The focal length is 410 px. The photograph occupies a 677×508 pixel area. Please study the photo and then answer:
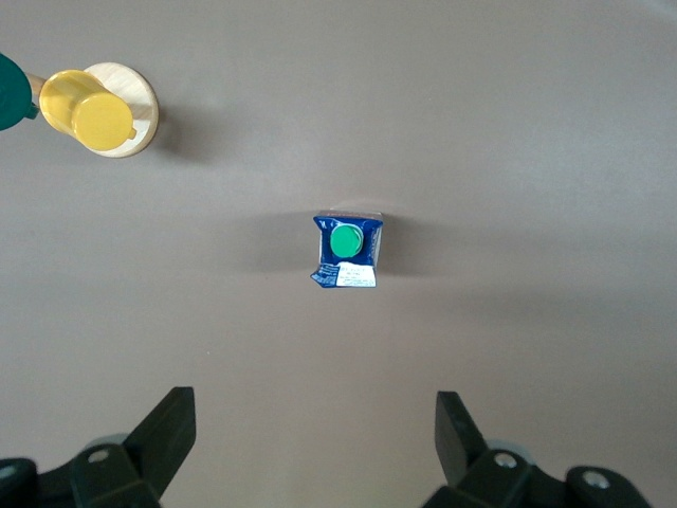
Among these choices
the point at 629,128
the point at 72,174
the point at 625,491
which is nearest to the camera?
the point at 625,491

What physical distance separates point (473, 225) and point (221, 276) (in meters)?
0.383

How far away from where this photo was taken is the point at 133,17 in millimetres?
574

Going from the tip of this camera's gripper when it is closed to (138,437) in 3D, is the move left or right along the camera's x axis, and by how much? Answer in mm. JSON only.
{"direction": "left", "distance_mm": 48}

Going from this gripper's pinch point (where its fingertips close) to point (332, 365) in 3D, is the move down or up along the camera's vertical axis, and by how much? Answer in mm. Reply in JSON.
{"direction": "down", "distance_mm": 104}

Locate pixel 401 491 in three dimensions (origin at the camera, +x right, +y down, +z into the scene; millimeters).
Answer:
(97, 380, 664)

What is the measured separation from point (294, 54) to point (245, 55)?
6.9 centimetres

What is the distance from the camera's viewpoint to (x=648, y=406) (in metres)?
0.617

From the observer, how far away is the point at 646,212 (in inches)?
22.59

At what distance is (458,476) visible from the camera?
0.117 m

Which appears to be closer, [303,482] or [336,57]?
[336,57]

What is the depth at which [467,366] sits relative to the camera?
0.625 meters

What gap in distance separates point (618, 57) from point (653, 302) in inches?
13.64

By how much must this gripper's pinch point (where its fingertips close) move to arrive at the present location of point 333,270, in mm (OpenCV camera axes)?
(2, -50, 247)

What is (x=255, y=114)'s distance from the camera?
0.587 metres

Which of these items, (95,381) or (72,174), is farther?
(95,381)

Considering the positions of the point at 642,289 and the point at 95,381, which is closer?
the point at 642,289

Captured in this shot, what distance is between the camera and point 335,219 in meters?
0.414

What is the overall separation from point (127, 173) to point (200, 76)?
18.0cm

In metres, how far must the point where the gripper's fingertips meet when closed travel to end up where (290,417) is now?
0.532

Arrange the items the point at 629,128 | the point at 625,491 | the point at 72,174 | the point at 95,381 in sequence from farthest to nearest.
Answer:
1. the point at 95,381
2. the point at 72,174
3. the point at 629,128
4. the point at 625,491

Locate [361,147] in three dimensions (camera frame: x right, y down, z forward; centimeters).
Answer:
(2.8, -15.8, 58.5)

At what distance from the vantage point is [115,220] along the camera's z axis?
622 millimetres

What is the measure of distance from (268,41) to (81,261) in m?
0.437

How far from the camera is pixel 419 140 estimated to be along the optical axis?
57.8cm

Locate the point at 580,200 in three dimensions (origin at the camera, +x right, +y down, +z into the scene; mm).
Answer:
(338, -82, 577)

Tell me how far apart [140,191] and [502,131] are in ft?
1.757
